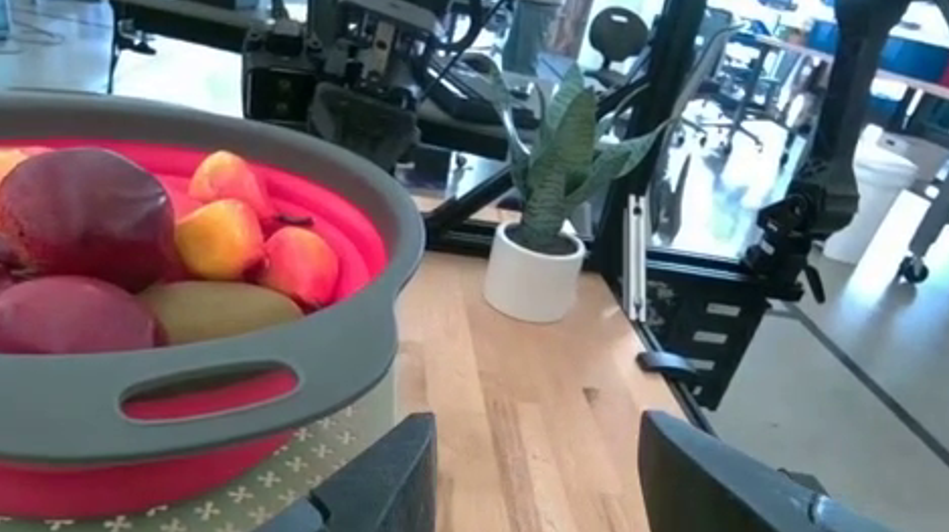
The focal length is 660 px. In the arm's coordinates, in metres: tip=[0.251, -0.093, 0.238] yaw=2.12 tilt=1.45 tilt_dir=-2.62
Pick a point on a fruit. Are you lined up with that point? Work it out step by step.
Fruit: at (61, 314)
Going straight down, the gripper lands: below the image
Error right in the image ~ -0.106 m
Error up in the image ~ 0.051 m
Image right, in the arm's axes = (cos(yaw), sin(yaw)) = (cos(2.12), sin(2.12)) = (-0.522, 0.853)
Image up, in the arm's axes = (-sin(yaw), cos(yaw)) = (-0.853, -0.522)
Move = error right * image right + error up * image up = -0.106 * (-0.522, 0.853) + 0.051 * (-0.853, -0.522) = (0.012, -0.117) m
Target = tip + move = (0.251, -0.093) + (0.012, -0.117) = (0.263, -0.210) m
Distance to move = sqrt(0.012**2 + (-0.117)**2) = 0.118 m
Lined up (within 0.02 m)? 0.118 >= 0.02, so no
